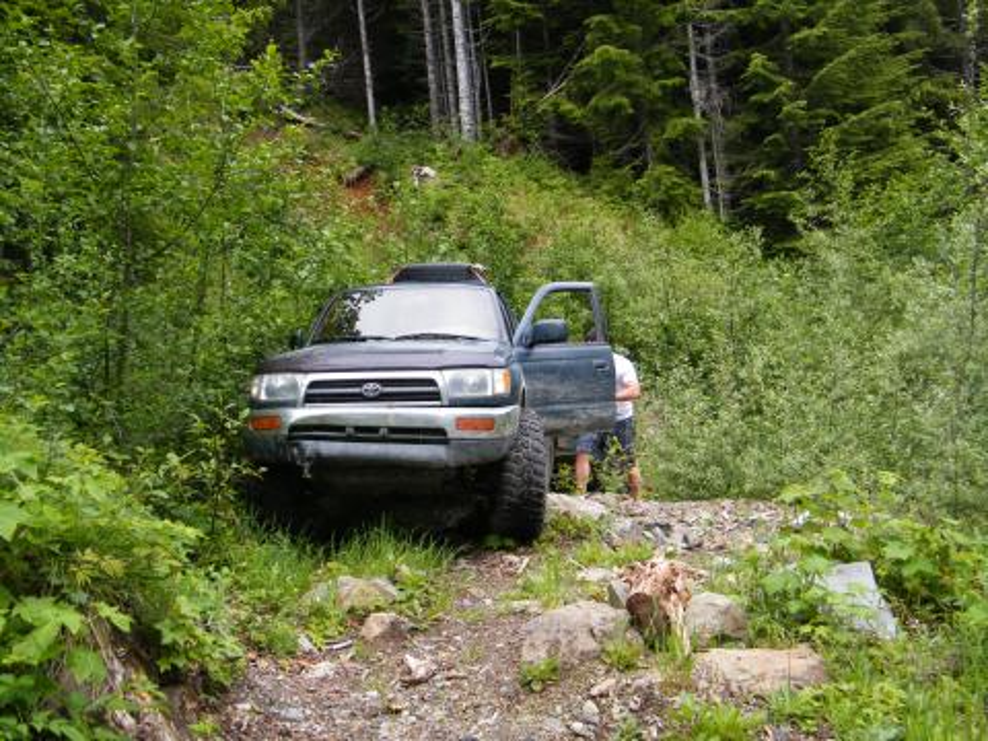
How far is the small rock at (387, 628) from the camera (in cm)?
444.5
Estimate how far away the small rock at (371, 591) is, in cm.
474.2
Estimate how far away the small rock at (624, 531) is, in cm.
633.2
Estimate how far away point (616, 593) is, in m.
4.363
